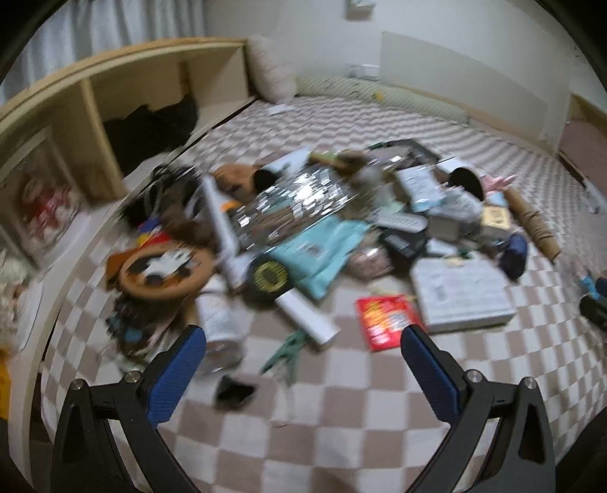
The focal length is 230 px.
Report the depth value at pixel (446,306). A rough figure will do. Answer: approximately 0.23 metres
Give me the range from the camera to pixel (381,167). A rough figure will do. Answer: approximately 0.29 metres
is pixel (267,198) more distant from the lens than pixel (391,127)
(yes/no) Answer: no
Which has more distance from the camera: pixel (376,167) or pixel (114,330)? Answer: pixel (376,167)
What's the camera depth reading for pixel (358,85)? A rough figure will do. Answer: approximately 0.83 metres
